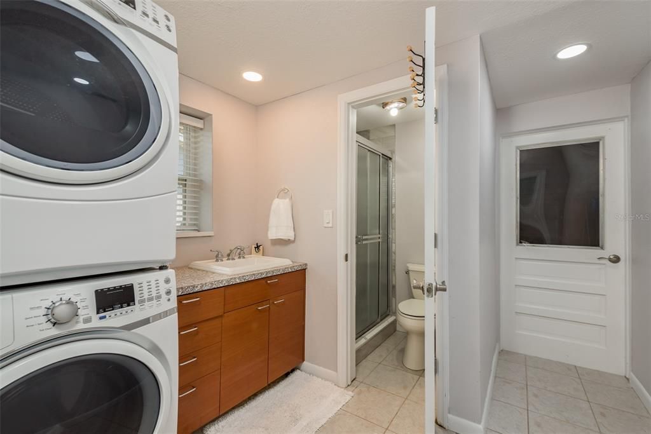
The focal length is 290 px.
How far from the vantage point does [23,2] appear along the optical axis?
684mm

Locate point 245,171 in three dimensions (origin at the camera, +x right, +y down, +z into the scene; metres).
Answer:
(-0.70, -0.39, 2.51)

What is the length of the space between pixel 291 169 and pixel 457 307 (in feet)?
5.11

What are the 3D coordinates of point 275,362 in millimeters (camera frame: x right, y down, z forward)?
(-352, 1026, 2021)

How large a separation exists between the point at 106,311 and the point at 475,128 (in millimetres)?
1816

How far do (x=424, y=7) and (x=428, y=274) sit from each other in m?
1.28

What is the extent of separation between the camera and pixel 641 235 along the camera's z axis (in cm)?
197

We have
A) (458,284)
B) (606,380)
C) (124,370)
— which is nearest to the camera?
(124,370)

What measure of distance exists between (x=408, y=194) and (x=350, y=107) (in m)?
1.35

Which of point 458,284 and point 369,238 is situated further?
point 369,238

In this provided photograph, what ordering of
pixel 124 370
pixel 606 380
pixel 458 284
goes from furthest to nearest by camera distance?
pixel 606 380
pixel 458 284
pixel 124 370

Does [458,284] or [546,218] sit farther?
[546,218]

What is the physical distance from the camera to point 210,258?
2.27 m

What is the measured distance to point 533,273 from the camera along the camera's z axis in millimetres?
2582

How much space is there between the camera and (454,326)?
5.45ft

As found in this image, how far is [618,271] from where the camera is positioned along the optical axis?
2.26 m

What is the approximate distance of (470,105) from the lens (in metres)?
1.61

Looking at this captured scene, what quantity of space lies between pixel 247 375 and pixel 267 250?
99 cm

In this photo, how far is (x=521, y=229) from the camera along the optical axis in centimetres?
264

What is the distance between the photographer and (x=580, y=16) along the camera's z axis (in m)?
1.43

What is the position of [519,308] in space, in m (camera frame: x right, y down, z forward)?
(1.77, 0.84, 2.62)

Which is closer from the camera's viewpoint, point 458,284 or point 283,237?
point 458,284

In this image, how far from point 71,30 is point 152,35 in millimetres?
228
